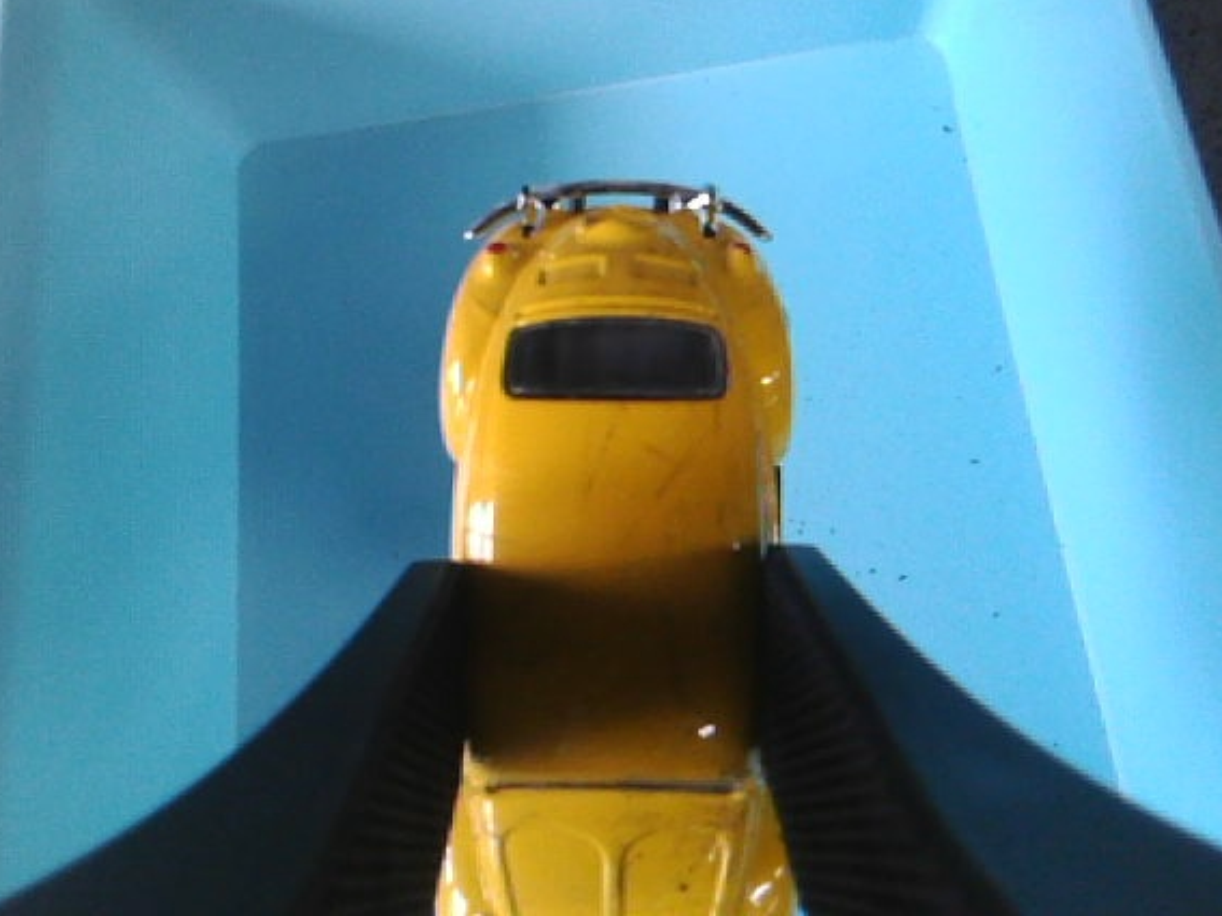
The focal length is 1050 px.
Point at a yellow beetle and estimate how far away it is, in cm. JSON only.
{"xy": [619, 382], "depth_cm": 11.1}
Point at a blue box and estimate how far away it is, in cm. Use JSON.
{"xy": [259, 91], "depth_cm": 29.8}
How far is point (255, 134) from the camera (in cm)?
31.7
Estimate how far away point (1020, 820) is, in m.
0.065
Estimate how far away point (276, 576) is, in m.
0.290
